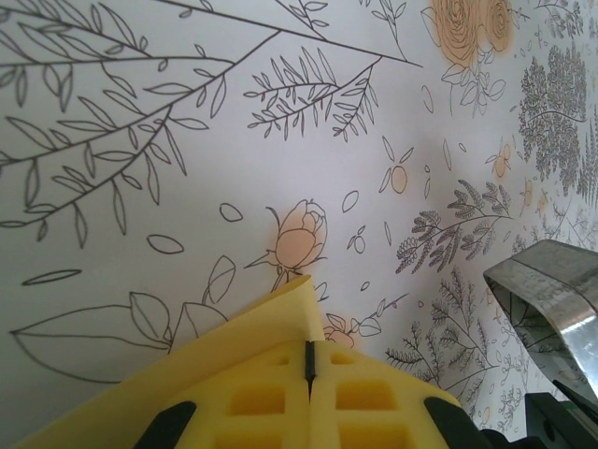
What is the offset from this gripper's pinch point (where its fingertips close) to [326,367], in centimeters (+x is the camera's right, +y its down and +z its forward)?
(0.3, -0.5, -1.8)

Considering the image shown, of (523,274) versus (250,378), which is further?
(523,274)

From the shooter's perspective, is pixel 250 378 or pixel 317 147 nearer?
pixel 250 378

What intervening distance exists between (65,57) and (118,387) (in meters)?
0.057

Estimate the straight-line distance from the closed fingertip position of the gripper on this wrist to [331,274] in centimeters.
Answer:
2.3

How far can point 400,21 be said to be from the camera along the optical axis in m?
0.117

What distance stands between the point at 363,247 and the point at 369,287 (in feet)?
0.045

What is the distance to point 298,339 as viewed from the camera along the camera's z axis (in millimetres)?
94

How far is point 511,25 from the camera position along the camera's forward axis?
0.179 metres

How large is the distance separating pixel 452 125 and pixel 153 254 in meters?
0.125

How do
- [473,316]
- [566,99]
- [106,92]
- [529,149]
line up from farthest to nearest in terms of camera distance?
[566,99] → [529,149] → [473,316] → [106,92]

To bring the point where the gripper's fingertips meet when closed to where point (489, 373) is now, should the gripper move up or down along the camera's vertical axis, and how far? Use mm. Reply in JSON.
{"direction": "down", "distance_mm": 44}

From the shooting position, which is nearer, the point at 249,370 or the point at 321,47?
the point at 249,370

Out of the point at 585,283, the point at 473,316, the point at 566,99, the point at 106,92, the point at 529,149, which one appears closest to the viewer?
the point at 106,92

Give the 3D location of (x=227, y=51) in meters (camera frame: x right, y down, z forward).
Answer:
(-0.016, -0.037, 0.077)

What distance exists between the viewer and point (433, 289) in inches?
5.61

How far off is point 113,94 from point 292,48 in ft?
0.147

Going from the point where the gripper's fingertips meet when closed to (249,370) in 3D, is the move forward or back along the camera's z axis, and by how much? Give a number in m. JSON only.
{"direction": "back", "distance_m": 0.020}

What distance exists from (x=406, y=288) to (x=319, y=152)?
0.063m

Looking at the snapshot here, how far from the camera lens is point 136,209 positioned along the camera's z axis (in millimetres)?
66

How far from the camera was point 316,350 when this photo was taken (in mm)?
83

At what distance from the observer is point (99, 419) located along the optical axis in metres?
0.064

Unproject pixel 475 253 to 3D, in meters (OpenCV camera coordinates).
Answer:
(0.080, 0.013, 0.167)

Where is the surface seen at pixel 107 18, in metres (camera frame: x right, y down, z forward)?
(-0.033, -0.035, 0.061)

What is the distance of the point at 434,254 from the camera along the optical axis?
141 millimetres

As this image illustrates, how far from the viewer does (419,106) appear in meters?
0.127

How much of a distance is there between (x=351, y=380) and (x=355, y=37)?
90 millimetres
